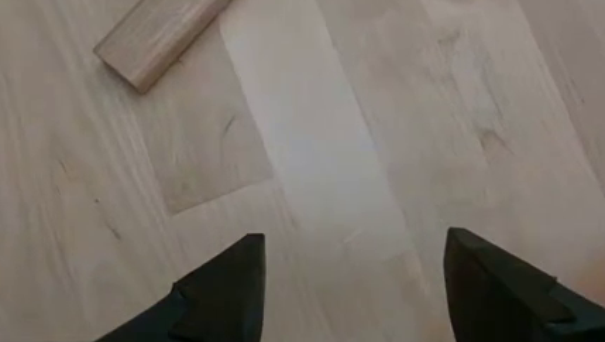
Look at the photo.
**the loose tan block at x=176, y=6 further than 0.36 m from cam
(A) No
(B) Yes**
A

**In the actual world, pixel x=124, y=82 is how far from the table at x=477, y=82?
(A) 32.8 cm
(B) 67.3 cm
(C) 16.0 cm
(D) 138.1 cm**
C

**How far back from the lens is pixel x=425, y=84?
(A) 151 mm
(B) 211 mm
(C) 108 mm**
B

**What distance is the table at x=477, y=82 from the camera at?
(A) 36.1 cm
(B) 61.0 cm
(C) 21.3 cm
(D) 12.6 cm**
C

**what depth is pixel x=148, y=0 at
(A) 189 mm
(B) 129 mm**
A

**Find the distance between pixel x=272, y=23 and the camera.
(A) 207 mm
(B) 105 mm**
A

